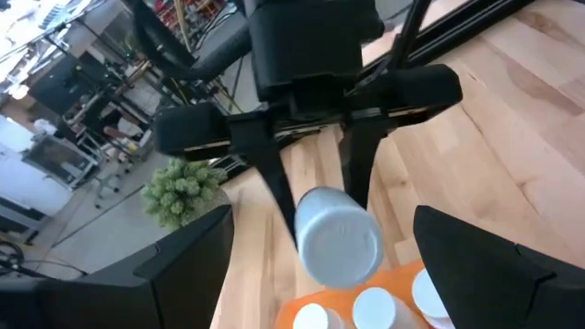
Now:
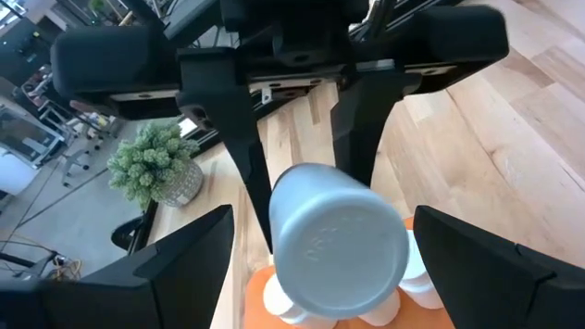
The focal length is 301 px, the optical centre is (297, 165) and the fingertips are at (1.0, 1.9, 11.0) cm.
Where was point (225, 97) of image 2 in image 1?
[260, 147]
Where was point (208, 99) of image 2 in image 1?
[249, 149]
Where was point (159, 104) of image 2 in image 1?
[213, 151]
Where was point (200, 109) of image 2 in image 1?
[244, 155]
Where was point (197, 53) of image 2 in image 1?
[240, 119]
